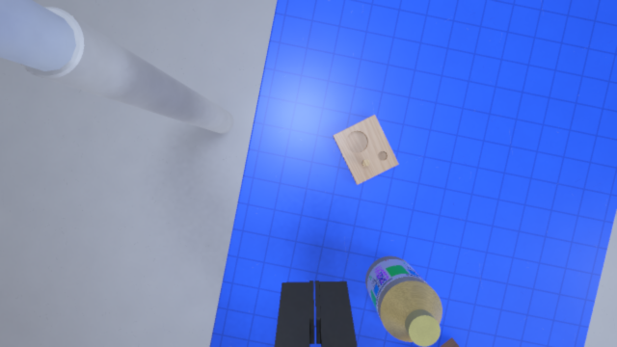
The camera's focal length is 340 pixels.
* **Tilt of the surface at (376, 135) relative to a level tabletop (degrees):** 0°
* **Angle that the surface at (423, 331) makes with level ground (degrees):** 0°
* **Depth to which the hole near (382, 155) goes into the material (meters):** 0.006 m
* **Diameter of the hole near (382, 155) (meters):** 0.012 m
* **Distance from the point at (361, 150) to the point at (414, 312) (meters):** 0.206 m
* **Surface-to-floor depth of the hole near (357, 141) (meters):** 0.007 m
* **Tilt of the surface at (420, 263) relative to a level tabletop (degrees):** 0°
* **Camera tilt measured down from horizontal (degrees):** 88°
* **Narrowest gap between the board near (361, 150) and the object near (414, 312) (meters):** 0.104 m
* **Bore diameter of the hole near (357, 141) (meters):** 0.029 m
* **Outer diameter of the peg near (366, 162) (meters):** 0.009 m
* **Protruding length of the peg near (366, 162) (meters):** 0.009 m
